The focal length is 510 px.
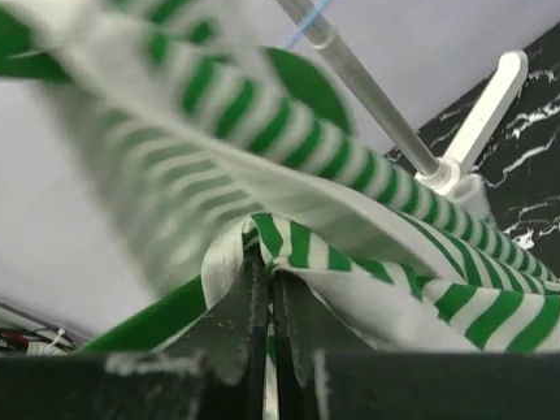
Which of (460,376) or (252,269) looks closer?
(460,376)

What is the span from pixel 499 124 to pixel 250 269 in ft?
1.816

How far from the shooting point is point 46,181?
0.653 m

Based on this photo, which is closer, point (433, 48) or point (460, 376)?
point (460, 376)

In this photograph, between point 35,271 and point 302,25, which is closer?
point 302,25

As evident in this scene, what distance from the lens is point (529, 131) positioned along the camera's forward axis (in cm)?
56.5

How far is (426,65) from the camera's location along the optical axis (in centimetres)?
65.1

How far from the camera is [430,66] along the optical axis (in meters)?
0.653

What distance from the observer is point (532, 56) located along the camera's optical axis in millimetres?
620

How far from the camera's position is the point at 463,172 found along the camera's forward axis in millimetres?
577

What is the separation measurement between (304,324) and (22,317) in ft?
2.619

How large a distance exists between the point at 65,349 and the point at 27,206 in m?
0.268

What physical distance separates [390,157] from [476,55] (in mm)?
171

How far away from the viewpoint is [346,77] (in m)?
0.462

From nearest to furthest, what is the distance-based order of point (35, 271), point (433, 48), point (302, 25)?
1. point (302, 25)
2. point (433, 48)
3. point (35, 271)

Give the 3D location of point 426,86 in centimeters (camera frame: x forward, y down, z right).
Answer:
(67.0, -16.4, 19.4)

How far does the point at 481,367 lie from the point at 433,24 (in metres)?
0.652

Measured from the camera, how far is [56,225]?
0.700 meters

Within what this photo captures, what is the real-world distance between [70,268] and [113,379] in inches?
30.85

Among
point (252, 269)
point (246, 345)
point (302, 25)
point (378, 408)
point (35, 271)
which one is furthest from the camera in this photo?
point (35, 271)

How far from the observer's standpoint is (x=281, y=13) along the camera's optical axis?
57.4 centimetres

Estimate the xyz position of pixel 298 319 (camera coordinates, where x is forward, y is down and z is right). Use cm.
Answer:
(9.4, 2.0, 0.3)

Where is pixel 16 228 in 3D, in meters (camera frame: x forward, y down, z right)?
(0.689, 0.025, -0.360)
